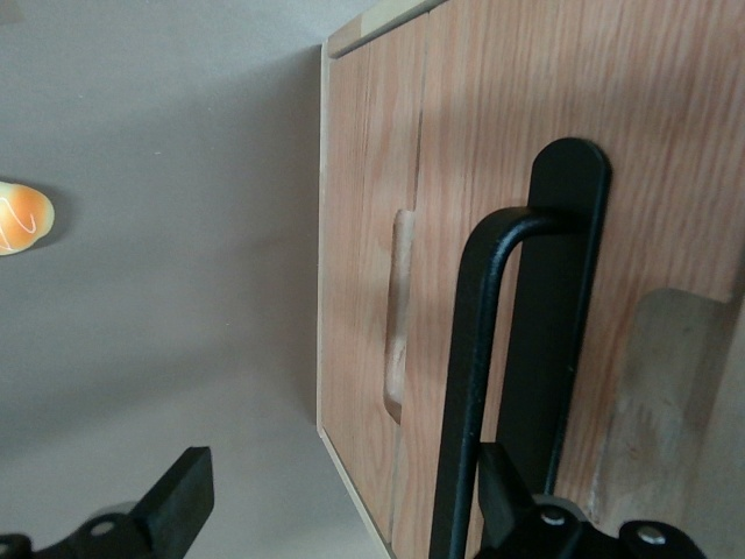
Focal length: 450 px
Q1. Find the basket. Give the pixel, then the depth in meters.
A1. I can't find the basket in this picture.

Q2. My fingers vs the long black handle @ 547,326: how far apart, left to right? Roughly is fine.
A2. 0.07 m right

